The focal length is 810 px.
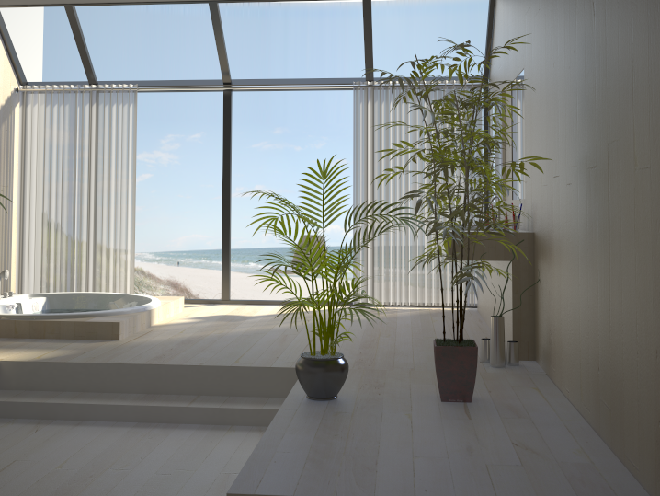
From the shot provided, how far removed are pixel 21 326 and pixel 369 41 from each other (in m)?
3.81

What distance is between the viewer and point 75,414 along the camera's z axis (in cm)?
461

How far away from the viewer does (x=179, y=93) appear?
57.5 ft

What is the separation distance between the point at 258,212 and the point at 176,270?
86.0 inches

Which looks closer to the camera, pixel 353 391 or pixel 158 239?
pixel 353 391

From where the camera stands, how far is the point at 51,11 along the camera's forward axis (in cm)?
1622

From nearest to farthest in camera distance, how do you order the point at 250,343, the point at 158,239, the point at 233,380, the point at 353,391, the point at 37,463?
the point at 37,463
the point at 353,391
the point at 233,380
the point at 250,343
the point at 158,239

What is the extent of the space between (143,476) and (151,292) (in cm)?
1420

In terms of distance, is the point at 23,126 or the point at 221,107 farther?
the point at 221,107

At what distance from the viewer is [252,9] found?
1777 centimetres

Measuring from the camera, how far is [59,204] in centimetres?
784

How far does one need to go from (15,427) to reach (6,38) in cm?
444

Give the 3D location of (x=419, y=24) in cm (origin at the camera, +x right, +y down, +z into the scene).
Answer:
(197, -491, 1755)

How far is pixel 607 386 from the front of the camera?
10.7ft

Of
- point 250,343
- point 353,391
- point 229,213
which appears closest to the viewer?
point 353,391

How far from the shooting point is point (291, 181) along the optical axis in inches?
709

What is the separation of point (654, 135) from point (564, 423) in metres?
1.50

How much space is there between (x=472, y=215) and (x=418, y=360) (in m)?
2.73

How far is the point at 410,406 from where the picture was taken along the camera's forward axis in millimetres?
3870

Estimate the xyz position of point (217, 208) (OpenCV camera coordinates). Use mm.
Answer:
(-2478, -873, 17870)

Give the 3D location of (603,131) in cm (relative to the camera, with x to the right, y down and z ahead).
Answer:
(109, -46, 321)

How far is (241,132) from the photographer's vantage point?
17866 mm

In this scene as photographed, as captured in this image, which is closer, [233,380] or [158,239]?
[233,380]
